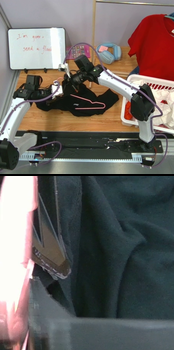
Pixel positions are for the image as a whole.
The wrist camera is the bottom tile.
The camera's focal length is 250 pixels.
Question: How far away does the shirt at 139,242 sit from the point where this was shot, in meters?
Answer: 0.260 meters

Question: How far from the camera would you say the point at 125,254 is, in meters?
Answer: 0.248 meters

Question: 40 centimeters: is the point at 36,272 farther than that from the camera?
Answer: no

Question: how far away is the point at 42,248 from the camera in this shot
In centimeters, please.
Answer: 15.1 centimeters

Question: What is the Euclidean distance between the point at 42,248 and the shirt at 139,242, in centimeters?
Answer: 13.3 centimeters

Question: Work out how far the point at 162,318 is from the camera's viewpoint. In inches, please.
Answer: 9.5 inches

